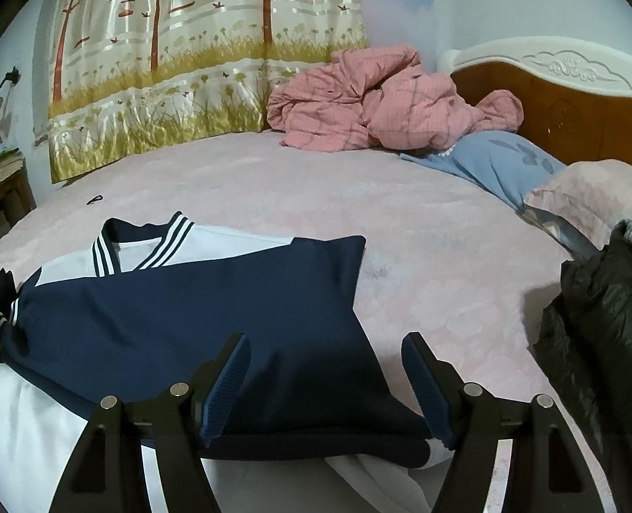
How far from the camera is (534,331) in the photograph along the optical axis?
0.182 m

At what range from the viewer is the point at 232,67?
2.681 feet

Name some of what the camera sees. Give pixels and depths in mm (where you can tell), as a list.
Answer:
- curtain [197,61]: 792 mm
- dark coat [609,321]
- blue pillow [496,160]: 455 mm
- wooden headboard [587,104]
- pink pillow [596,195]
- pink quilt [383,100]: 626 mm

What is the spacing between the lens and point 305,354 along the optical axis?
0.177 m

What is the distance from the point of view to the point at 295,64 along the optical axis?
913mm

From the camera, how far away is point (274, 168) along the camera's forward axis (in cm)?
58.6

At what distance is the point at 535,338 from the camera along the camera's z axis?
0.176 m

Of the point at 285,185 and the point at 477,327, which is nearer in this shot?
the point at 477,327

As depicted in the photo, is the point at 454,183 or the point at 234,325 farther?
the point at 454,183

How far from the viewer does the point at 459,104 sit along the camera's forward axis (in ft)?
1.952

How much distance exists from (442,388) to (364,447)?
0.074 meters

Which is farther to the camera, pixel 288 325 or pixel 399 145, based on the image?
pixel 399 145

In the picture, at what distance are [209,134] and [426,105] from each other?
88.9 cm

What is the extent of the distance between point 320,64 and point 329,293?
110.7 centimetres

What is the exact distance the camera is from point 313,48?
2.873ft

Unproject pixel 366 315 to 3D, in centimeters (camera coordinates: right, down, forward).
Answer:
(4.2, 5.0, 21.8)

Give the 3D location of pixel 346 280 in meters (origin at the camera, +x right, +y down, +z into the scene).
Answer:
(0.029, 0.022, 0.245)

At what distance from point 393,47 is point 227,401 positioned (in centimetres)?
98.7
